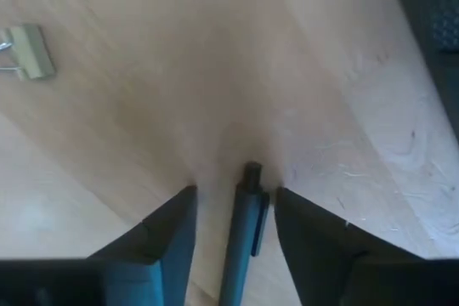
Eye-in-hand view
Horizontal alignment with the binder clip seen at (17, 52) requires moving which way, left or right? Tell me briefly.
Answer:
Hmm, left.
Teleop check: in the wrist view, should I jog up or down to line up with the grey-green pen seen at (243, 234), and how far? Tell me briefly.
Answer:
6 mm down in the tool frame.
